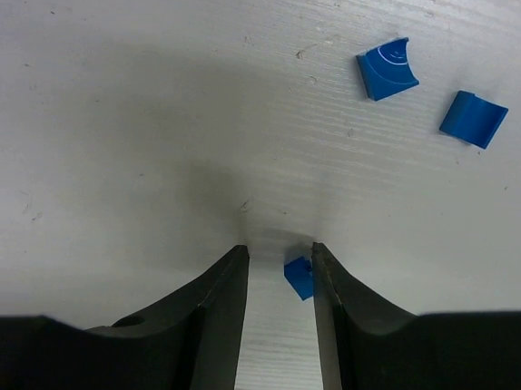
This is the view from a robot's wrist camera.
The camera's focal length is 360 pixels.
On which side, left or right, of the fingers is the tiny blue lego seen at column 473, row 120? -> right
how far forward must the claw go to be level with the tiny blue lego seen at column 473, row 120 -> about 1 inch
